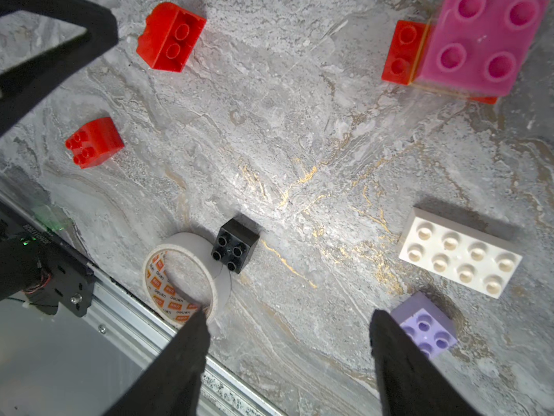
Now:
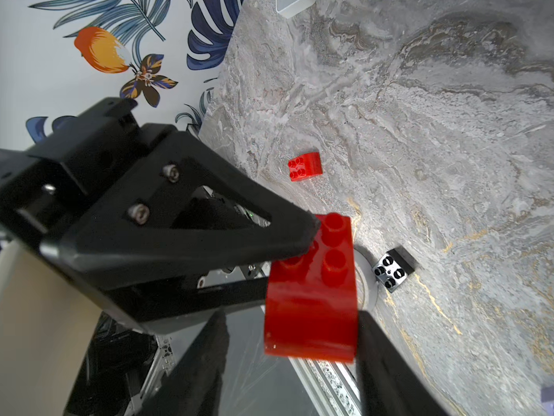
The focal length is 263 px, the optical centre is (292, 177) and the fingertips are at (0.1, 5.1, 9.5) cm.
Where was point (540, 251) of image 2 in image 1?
[368, 174]
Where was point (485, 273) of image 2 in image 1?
[324, 215]
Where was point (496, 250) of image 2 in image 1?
[329, 187]
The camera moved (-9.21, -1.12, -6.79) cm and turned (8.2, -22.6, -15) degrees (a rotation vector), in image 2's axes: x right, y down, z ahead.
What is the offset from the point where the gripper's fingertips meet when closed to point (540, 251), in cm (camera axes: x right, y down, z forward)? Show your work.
In image 1: (368, 174)
Lens distortion: small
With the camera's turn undone = (368, 174) rotated by (-8.2, 22.6, 15) degrees = (496, 256)
Disparity in x = 496 - 540 = -44 px
Pixels from centre = 496 - 292 = 204 px
Depth = (focal length * move right - pixels from centre * move ahead) / disparity = (263 * (-9.21) - 204 * (-6.79)) / (-44) = (-2422.23 - (-1385.16)) / (-44) = -1037.07 / (-44) = 23.6 cm
Right of the camera ≈ 22.5 cm
Down from the camera ≈ 6.2 cm
From the fingertips = (right, down, depth) - fingertips = (22.5, 6.2, 23.6) - (0.1, 5.1, 9.5) = (22.4, 1.1, 14.1) cm
Is that point where the fingertips would close? no
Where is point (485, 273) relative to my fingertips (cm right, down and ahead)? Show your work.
In image 1: (324, 215)
Lens distortion: small
With the camera's turn undone = (324, 215) rotated by (-8.2, 22.6, 15) degrees = (424, 286)
Disparity in x = 424 - 485 = -61 px
Pixels from centre = 424 - 292 = 132 px
Depth = (focal length * move right - pixels from centre * move ahead) / disparity = (263 * (-9.21) - 132 * (-6.79)) / (-61) = (-2422.23 - (-896.28)) / (-61) = -1525.95 / (-61) = 25.0 cm
Right of the camera ≈ 18.5 cm
Down from the camera ≈ 8.5 cm
From the fingertips = (right, down, depth) - fingertips = (18.5, 8.5, 25.0) - (0.1, 5.1, 9.5) = (18.4, 3.4, 15.5) cm
Is that point where the fingertips would close? no
